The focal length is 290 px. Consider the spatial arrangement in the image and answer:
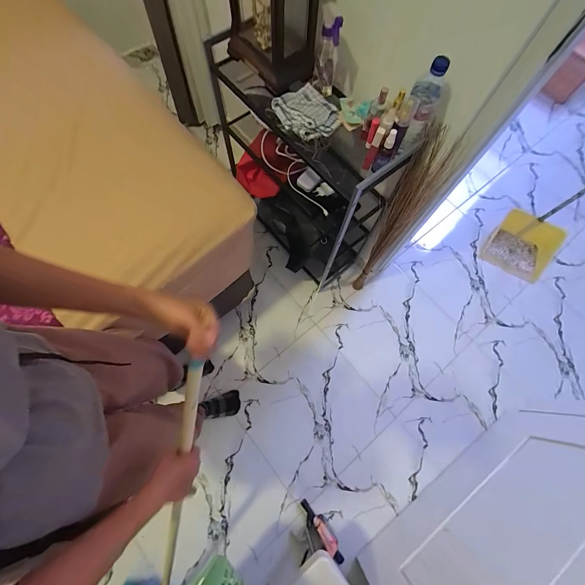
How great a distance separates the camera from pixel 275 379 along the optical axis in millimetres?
1201

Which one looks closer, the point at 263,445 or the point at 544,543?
the point at 544,543

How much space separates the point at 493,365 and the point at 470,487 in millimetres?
501

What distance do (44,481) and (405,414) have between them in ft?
3.83

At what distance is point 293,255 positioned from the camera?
1222 millimetres

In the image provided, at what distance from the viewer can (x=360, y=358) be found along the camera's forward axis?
1.24 metres

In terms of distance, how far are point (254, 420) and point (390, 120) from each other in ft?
3.60

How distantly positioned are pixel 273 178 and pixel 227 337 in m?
0.67

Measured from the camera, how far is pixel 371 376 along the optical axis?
3.973ft

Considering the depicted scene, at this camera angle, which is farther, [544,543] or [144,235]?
[144,235]

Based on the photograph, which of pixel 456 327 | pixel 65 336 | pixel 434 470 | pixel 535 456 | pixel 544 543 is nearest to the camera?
pixel 65 336

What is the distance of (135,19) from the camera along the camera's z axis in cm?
109.4

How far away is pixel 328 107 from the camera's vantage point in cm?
75.4

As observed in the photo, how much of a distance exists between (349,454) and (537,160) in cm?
183.7

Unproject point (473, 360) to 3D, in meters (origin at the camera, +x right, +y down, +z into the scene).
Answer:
(0.789, 0.296, 1.251)

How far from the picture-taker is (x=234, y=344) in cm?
123.3

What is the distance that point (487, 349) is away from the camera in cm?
127.1

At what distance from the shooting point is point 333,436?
3.732 feet

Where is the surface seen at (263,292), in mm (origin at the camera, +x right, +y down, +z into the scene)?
(-135, -1, 1331)

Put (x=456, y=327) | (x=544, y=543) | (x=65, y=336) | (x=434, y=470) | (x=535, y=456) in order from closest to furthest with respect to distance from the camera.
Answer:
1. (x=65, y=336)
2. (x=544, y=543)
3. (x=535, y=456)
4. (x=434, y=470)
5. (x=456, y=327)

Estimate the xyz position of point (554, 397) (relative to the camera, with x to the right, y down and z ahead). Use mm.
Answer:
(1080, 432, 1183)

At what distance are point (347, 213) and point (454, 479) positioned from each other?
3.483ft

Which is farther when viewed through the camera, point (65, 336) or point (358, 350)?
point (358, 350)
